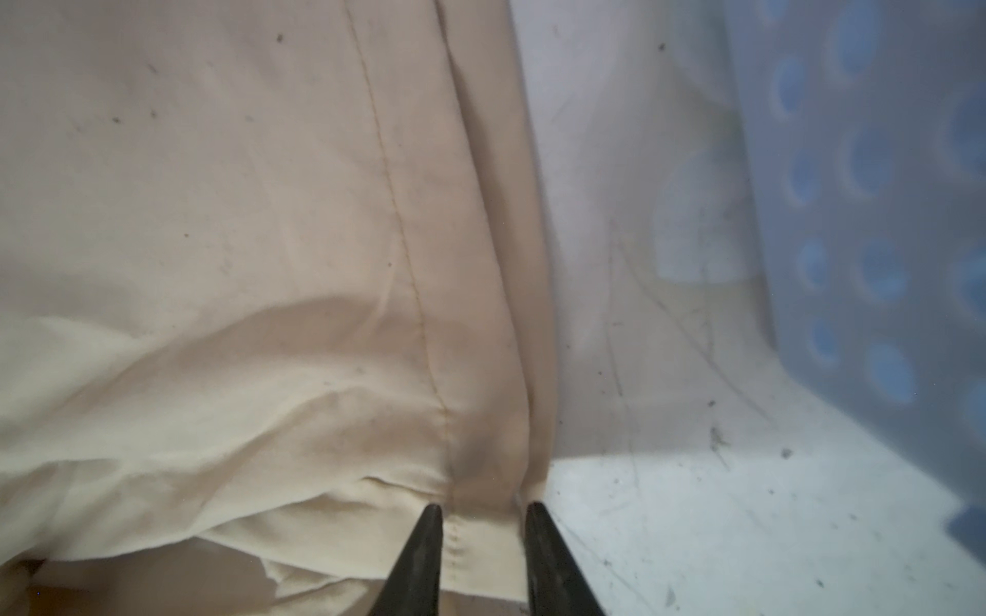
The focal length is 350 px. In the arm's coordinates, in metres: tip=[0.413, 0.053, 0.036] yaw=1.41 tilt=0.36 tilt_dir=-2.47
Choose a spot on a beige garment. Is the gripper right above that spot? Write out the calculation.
Beige garment: pixel (279, 337)
Spot straight below the gripper: (488, 497)
Error right in the image ≈ -0.063 m
Error up in the image ≈ 0.044 m
Image right, in the arm's axes = (cos(yaw), sin(yaw)) = (cos(1.41), sin(1.41)) = (0.160, 0.987)
Image up, in the arm's axes = (-sin(yaw), cos(yaw)) = (-0.987, 0.160)
Move = error right · image right + error up · image up = -0.063 · (0.160, 0.987) + 0.044 · (-0.987, 0.160) = (-0.054, -0.055) m
Target = tip + move = (0.413, 0.053) + (-0.054, -0.055) = (0.359, -0.002) m
Length of the move = √((-0.054)² + (-0.055)²) = 0.077 m
Lined up (within 0.02 m)? 0.077 ≥ 0.02, so no
